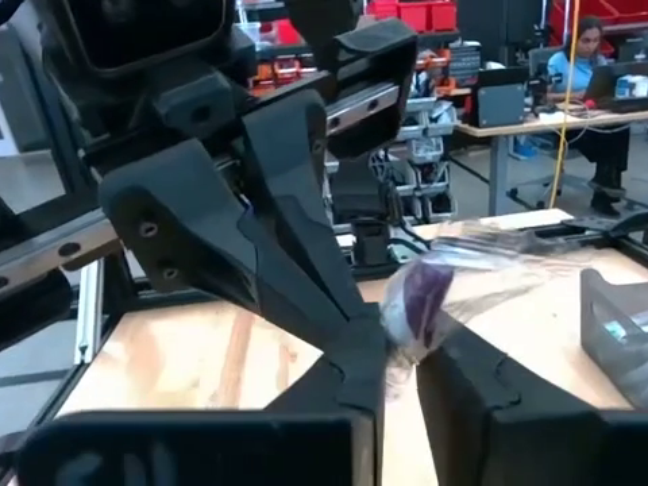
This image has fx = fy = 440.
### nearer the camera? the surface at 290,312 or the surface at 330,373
the surface at 330,373

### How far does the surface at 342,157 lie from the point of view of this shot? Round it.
~20 cm

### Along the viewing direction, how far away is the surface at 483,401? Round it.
~6 cm

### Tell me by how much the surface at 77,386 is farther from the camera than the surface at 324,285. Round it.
~36 cm

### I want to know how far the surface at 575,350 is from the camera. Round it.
~43 cm

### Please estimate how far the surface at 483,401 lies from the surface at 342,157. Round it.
~16 cm

